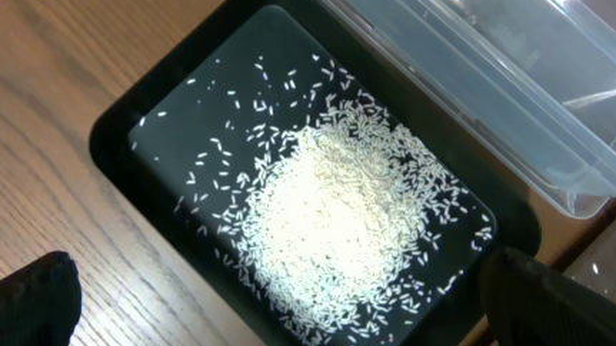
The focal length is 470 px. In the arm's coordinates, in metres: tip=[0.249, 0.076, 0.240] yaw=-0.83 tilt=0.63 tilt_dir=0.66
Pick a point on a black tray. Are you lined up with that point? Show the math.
Black tray: at (142, 166)
Going straight down, the gripper lands at: (254, 214)
Error right in the picture ≈ -0.082 m
Error up in the picture ≈ 0.033 m
Picture right, in the arm's axes = (cos(yaw), sin(yaw)) = (cos(-0.83), sin(-0.83)) = (0.675, -0.738)
Picture up, in the arm's axes = (-sin(yaw), cos(yaw)) = (0.738, 0.675)
Move = error right * picture right + error up * picture up = -0.082 * (0.675, -0.738) + 0.033 * (0.738, 0.675) = (-0.031, 0.083) m
New position = tip + move = (0.249, 0.076) + (-0.031, 0.083) = (0.218, 0.159) m
Distance to move = sqrt((-0.031)^2 + 0.083^2) = 0.089 m
Lined up (within 0.02 m)? 0.089 >= 0.02, so no
